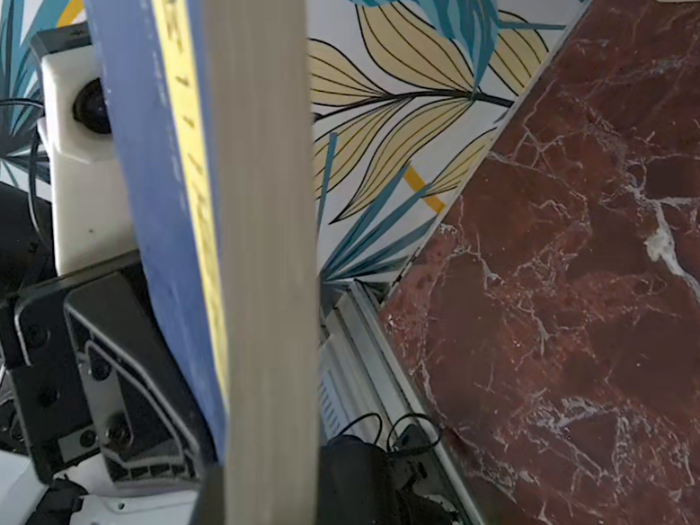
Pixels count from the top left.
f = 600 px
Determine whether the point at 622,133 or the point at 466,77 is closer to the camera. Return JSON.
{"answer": "point at 622,133"}

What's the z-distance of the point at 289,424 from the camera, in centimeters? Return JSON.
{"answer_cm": 7.5}

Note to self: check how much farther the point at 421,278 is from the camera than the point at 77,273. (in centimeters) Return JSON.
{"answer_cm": 51.4}

